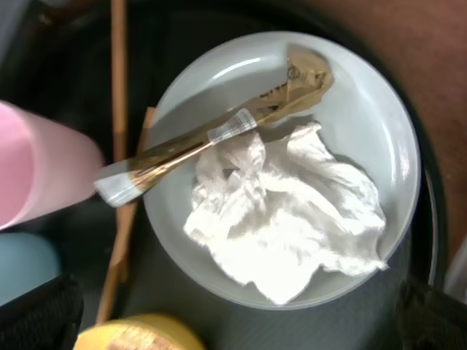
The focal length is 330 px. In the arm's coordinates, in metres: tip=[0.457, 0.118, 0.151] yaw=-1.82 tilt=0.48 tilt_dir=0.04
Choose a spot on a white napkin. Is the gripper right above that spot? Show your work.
White napkin: at (286, 219)
Spot straight below the gripper: (262, 239)
Gap right in the image ≈ 0.014 m
Gap up in the image ≈ 0.011 m
Image right, in the arm's axes = (cos(yaw), sin(yaw)) = (cos(-1.82), sin(-1.82)) = (-0.247, -0.969)
Image up, in the arm's axes = (-sin(yaw), cos(yaw)) = (0.969, -0.247)
Move = gap right · image right + gap up · image up = 0.014 · (-0.247, -0.969) + 0.011 · (0.969, -0.247) = (0.007, -0.016) m
Goal = tip + move = (0.457, 0.118) + (0.007, -0.016) = (0.464, 0.102) m
Length of the move = √(0.007² + (-0.016)²) = 0.017 m
Lined up (within 0.02 m)? 0.017 < 0.02, so yes
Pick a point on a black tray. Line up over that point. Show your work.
Black tray: at (55, 75)
Spot straight below the gripper: (262, 239)
Gap right in the image ≈ -0.175 m
Gap up in the image ≈ 0.119 m
Image right, in the arm's axes = (cos(yaw), sin(yaw)) = (cos(-1.82), sin(-1.82)) = (-0.247, -0.969)
Image up, in the arm's axes = (-sin(yaw), cos(yaw)) = (0.969, -0.247)
Move = gap right · image right + gap up · image up = -0.175 · (-0.247, -0.969) + 0.119 · (0.969, -0.247) = (0.159, 0.140) m
Goal = tip + move = (0.457, 0.118) + (0.159, 0.140) = (0.616, 0.258) m
Length of the move = √(0.159² + 0.140²) = 0.212 m
Lined up to begin with (within 0.02 m)? 0.212 ≥ 0.02, so no
